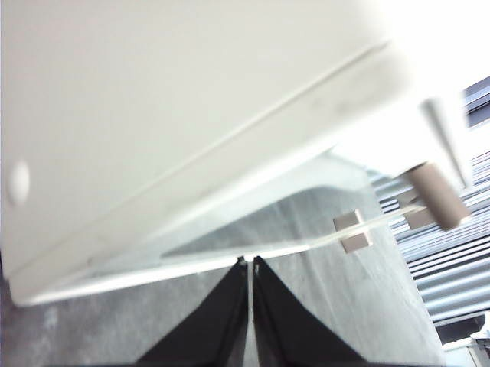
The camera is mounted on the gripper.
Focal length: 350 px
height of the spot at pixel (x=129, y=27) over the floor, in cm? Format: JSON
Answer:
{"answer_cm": 13.6}
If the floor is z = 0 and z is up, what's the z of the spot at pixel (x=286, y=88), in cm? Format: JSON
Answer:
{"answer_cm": 17.8}
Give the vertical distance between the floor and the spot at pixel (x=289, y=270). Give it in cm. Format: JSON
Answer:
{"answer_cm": 0.0}
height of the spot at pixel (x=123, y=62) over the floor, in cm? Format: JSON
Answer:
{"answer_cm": 13.0}
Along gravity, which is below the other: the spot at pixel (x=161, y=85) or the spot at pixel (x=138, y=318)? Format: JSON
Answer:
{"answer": "spot at pixel (x=138, y=318)"}
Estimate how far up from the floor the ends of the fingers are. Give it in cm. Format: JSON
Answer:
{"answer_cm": 12.6}
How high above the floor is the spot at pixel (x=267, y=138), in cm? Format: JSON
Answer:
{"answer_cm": 16.8}
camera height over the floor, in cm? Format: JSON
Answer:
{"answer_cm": 19.9}
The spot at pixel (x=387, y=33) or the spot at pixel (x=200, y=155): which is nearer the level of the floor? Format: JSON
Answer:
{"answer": "spot at pixel (x=200, y=155)"}
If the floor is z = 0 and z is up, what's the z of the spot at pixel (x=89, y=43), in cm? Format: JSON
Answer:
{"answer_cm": 11.6}
